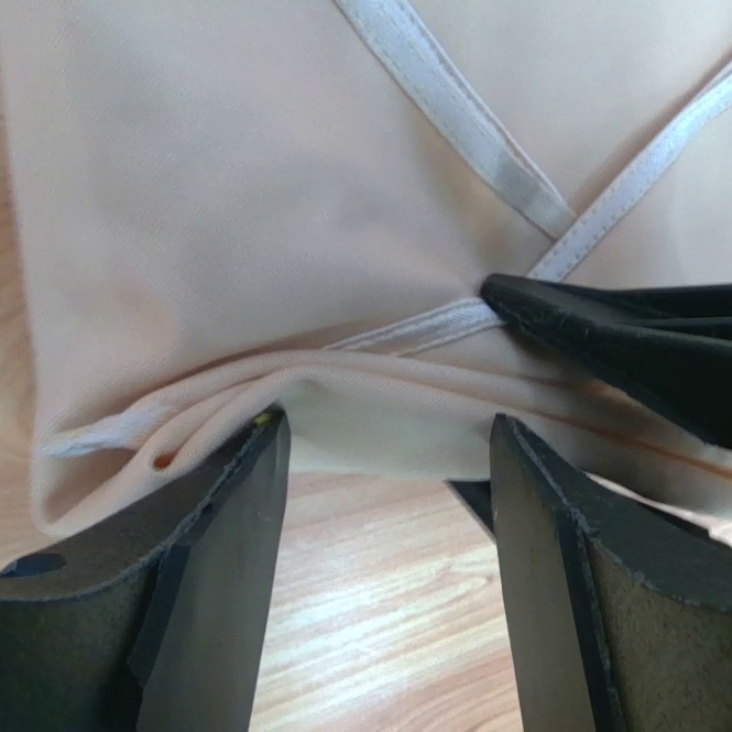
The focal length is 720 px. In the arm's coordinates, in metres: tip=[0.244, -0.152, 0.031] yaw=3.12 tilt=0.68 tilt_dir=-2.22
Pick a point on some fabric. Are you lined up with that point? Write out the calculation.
Fabric: pixel (335, 124)
Going straight down, the gripper lands at: (372, 418)
Gap right in the image ≈ -0.002 m
Gap up in the image ≈ 0.061 m
Image right, in the arm's axes = (cos(yaw), sin(yaw)) = (cos(3.12), sin(3.12)) = (-1.000, 0.022)
Image up, in the arm's axes = (-sin(yaw), cos(yaw)) = (-0.022, -1.000)
Move = gap right · image right + gap up · image up = -0.002 · (-1.000, 0.022) + 0.061 · (-0.022, -1.000) = (0.001, -0.061) m
Goal = tip + move = (0.244, -0.152) + (0.001, -0.061) = (0.245, -0.213) m
Distance to move = √(0.001² + (-0.061)²) = 0.061 m
Lined up (within 0.02 m)? 0.061 ≥ 0.02, so no
